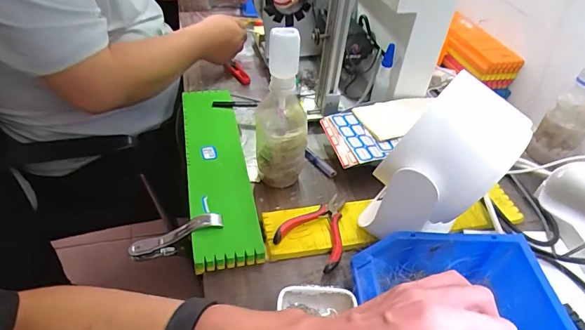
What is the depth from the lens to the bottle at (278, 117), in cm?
50.8
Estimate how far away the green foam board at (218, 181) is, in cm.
57.3
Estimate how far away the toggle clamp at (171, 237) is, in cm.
48.7
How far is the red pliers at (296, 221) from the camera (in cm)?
49.2
